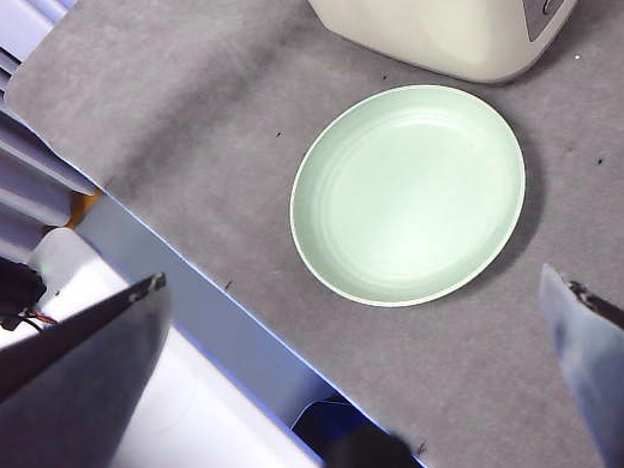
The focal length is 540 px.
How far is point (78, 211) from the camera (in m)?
1.759
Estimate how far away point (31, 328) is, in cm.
53.9
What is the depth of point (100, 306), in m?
0.107
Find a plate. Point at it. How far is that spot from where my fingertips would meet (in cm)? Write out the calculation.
Where the fingertips would meet: at (360, 288), depth ≈ 13.4 cm
Plate: at (409, 193), depth ≈ 45.6 cm
Ahead = object depth − fingertip depth = 45.6 − 13.4 = 32.2 cm
Right of the fingertips ≈ 4.1 cm
Down from the fingertips ≈ -1.8 cm
Total distance = √(ahead² + right² + down²) = √(32.2² + 4.1² + (-1.8)²) = 32.5 cm
